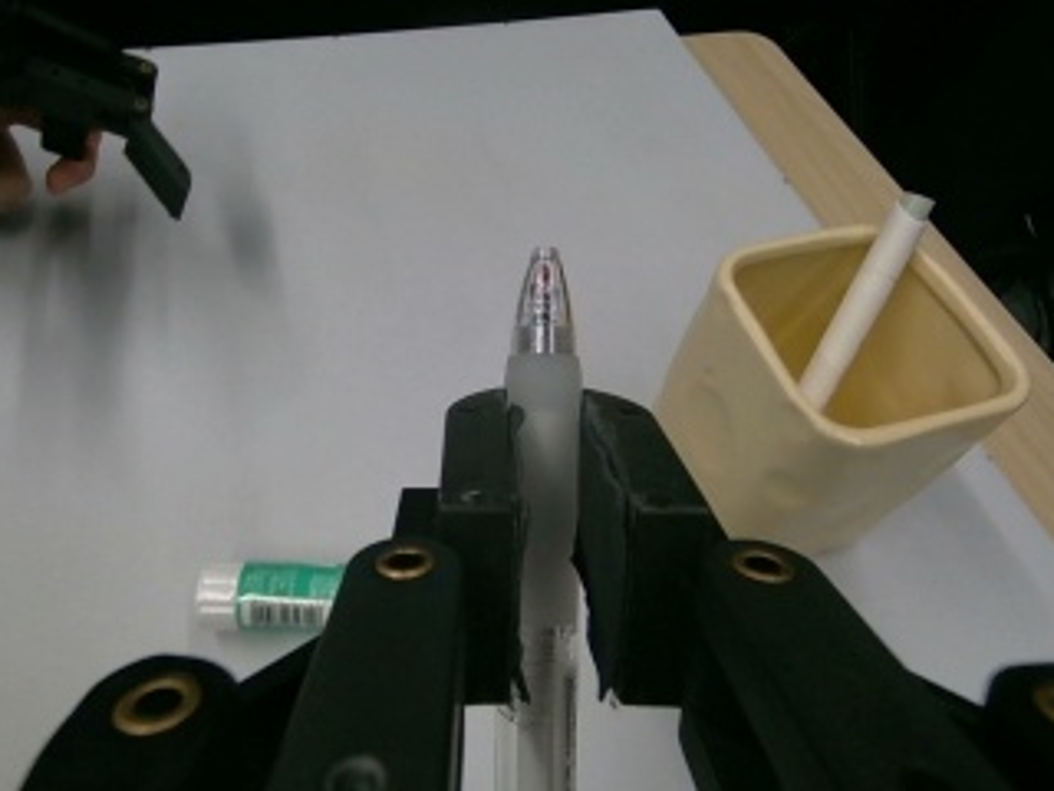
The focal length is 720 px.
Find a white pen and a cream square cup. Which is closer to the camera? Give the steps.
White pen: at (535, 364), depth: about 8.6 cm
Cream square cup: at (802, 469), depth: about 21.8 cm
Depths: 8.6 < 21.8
Answer: white pen
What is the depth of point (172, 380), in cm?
33.4
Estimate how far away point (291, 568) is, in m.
0.260
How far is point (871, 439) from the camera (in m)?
0.203
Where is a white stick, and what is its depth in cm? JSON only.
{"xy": [894, 242], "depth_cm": 24.0}
